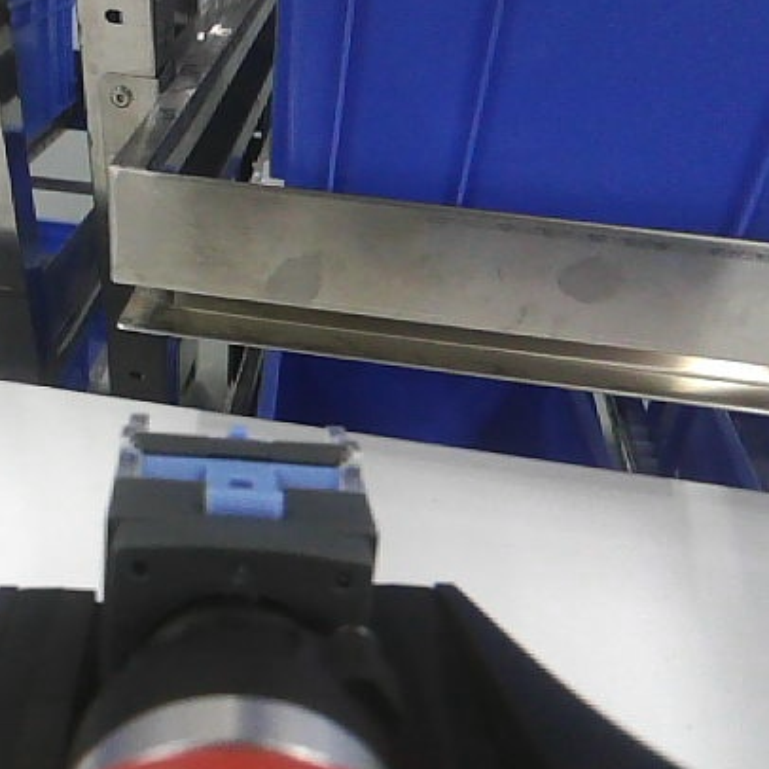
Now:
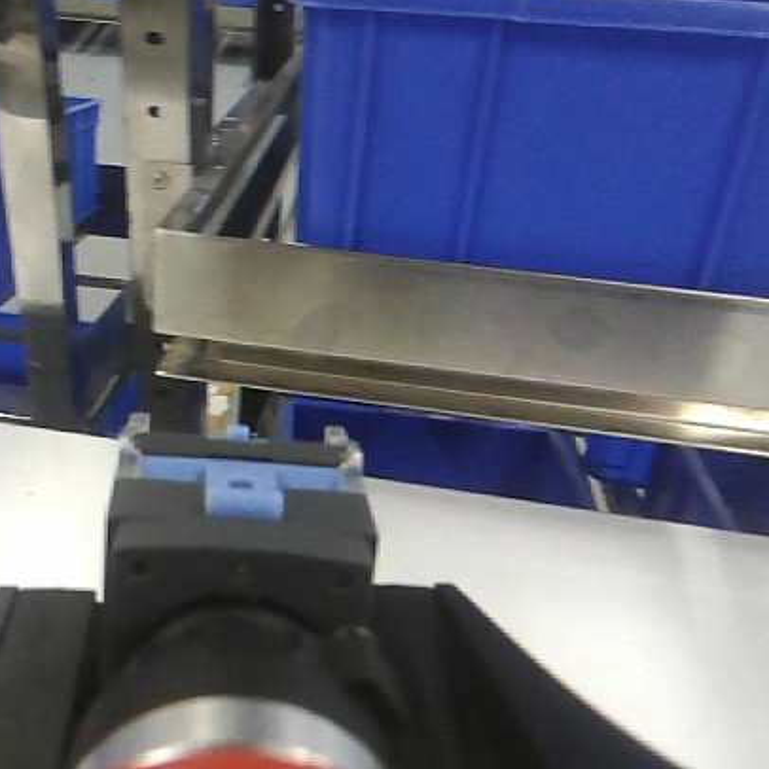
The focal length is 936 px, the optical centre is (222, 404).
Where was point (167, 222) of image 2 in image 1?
[126, 153]
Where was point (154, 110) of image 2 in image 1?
[112, 15]
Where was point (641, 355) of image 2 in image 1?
[660, 310]
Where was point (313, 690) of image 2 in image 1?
on the gripper
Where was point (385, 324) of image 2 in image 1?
[372, 275]
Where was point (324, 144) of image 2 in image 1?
[303, 67]
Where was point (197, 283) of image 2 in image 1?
[160, 228]
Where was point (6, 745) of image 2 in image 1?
on the gripper
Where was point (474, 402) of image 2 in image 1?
[471, 357]
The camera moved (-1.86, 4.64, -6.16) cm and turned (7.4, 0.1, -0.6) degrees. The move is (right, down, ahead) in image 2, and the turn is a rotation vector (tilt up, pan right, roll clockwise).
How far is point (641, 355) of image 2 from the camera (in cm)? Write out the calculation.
Match in image 1: (660, 310)
Lens distortion: small
With the camera's turn undone = (660, 310) rotated by (-7.4, -0.1, 0.6) degrees = (656, 436)
Parallax in y = 436 - 355 = 81 px
Pixels from centre = 436 - 404 = 32 px
Depth = (focal length · move down - pixels from centre · move ahead) / parallax = (936 · 4.64 - 32 · (-6.16)) / 81 = (4343.04 - (-197.12)) / 81 = 4540.16 / 81 = 56.1 cm
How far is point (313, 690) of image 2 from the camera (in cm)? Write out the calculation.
Match in image 1: it moves with the camera, so can't triangulate
Estimated depth ≈ 9.1 cm
